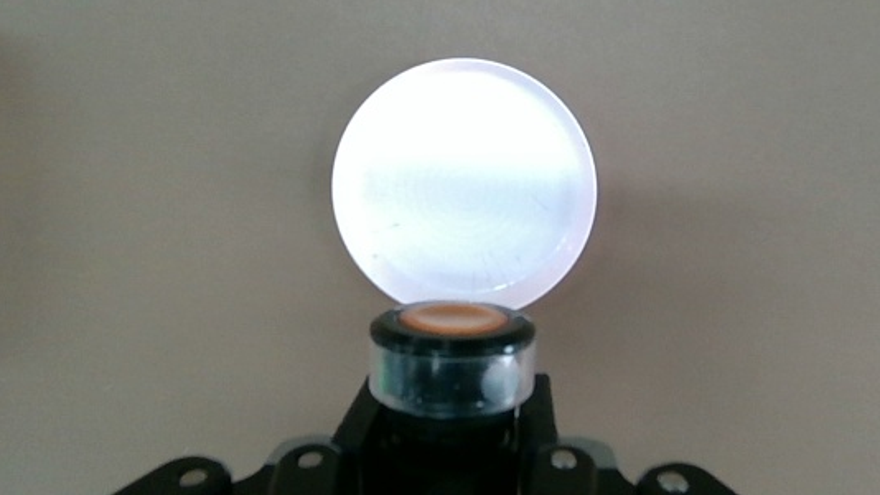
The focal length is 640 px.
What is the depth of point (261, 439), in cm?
49.9
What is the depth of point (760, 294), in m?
0.472
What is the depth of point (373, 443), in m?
0.133
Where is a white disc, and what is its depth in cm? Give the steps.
Position in the image: (467, 174)
Opposite edges: (333, 174), (596, 189)
Apparent size = √((596 - 333)² + (189 - 174)²) = 263 px
True size ≈ 18.4 cm
Depth = focal length × true size / apparent size = 640 × 18.4 / 263 = 44.8 cm
